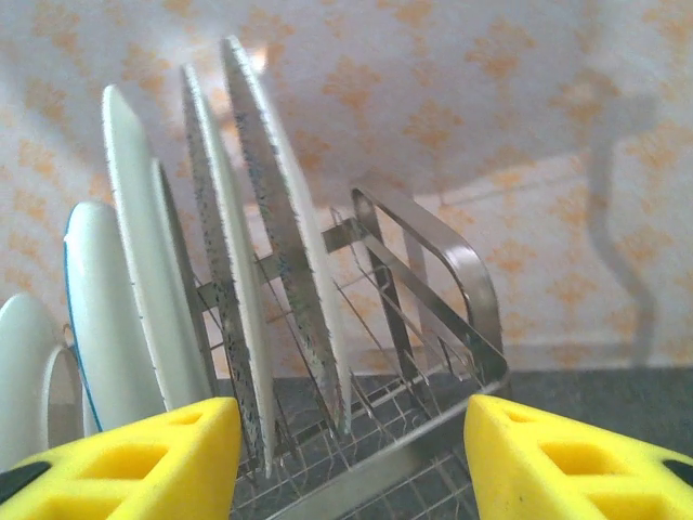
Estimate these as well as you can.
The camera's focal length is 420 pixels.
camera to the point at (537, 31) longer than camera to the point at (596, 423)?
A) No
B) Yes
A)
camera to the point at (152, 140) longer than camera to the point at (144, 457)?
A) Yes
B) No
A)
camera to the point at (331, 215) longer than camera to the point at (511, 454)?
A) Yes
B) No
A)
